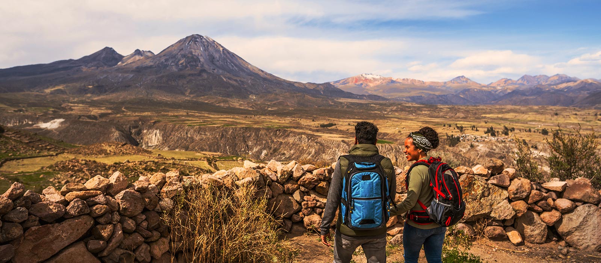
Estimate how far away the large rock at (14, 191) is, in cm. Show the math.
Opposite edges: (22, 184), (8, 198)
Real size ~ 23.2 cm
Size in pixels = sqrt((22 - 8)**2 + (198 - 184)**2) = 20 px
Focal length ~ 330 px
Depth = focal length * real size / size in pixels = 330 * 23.2 / 20 = 382.8 cm
